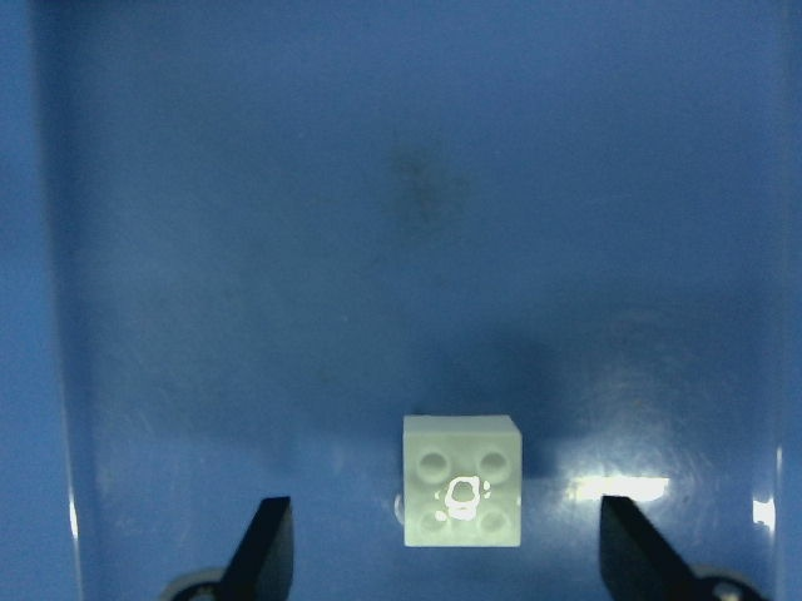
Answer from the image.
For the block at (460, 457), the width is 3 centimetres.
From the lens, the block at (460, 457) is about 17 centimetres away.
